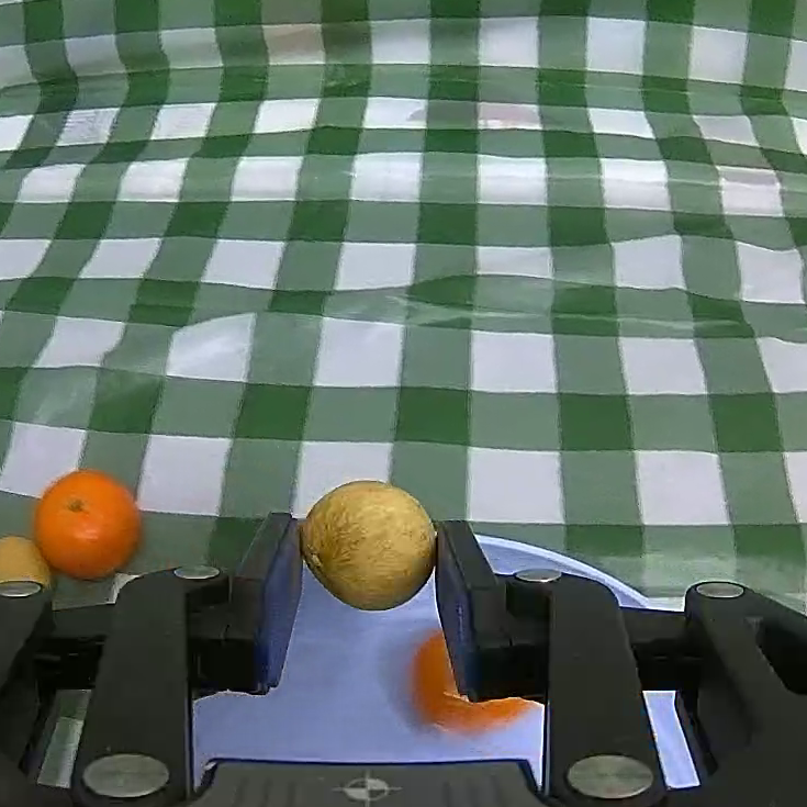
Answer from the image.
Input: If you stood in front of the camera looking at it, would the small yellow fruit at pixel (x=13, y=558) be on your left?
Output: no
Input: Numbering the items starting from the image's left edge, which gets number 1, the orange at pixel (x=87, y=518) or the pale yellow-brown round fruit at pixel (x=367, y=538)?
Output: the orange
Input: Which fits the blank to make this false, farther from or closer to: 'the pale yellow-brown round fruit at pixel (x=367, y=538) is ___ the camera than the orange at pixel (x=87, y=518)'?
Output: farther from
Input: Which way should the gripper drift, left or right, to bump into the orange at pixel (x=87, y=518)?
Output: left
